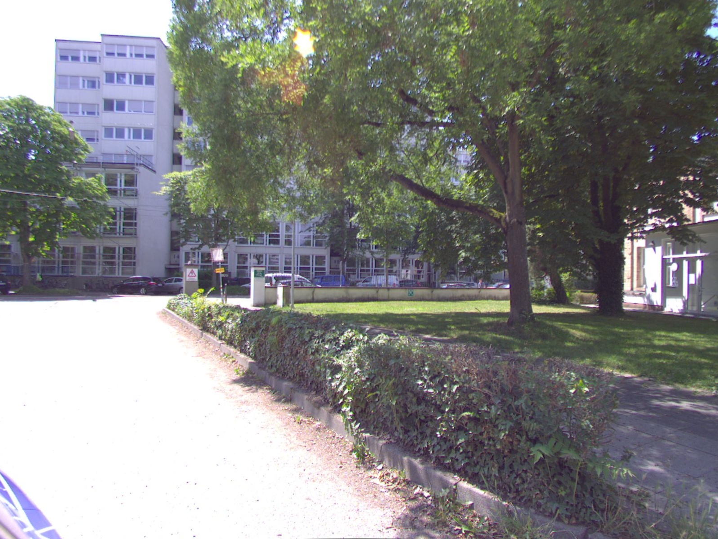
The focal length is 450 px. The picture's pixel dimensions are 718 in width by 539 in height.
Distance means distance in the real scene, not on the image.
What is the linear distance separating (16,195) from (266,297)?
21.6 m

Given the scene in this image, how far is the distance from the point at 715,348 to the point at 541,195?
26.2ft

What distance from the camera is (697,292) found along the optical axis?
21.1 metres

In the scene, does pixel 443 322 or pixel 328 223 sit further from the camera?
pixel 328 223

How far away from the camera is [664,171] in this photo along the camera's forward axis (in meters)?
13.3

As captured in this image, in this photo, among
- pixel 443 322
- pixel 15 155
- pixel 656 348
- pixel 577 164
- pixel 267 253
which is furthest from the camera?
pixel 267 253

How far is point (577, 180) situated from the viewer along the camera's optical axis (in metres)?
14.6

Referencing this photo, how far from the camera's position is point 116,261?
142ft

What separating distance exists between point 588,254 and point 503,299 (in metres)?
14.7

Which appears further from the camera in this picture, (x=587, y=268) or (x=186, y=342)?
(x=587, y=268)

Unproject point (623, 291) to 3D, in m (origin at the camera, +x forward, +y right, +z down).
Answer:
(15.74, 9.39, 0.76)

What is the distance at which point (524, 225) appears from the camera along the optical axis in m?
10.4

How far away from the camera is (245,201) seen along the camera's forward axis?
369 inches

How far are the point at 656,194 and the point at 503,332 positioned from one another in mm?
7494

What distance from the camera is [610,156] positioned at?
542 inches

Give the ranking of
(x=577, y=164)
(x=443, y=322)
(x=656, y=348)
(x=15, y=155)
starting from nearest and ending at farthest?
1. (x=656, y=348)
2. (x=443, y=322)
3. (x=577, y=164)
4. (x=15, y=155)

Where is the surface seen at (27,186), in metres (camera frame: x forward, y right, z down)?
(30.86, -22.66, -5.52)

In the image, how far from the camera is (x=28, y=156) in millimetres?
30918

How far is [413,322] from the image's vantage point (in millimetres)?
12835

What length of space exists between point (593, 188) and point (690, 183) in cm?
409

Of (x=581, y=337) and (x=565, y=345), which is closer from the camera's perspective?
(x=565, y=345)

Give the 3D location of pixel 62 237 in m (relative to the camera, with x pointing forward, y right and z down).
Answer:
(37.76, -24.80, -2.62)

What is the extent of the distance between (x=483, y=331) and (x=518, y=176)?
356cm
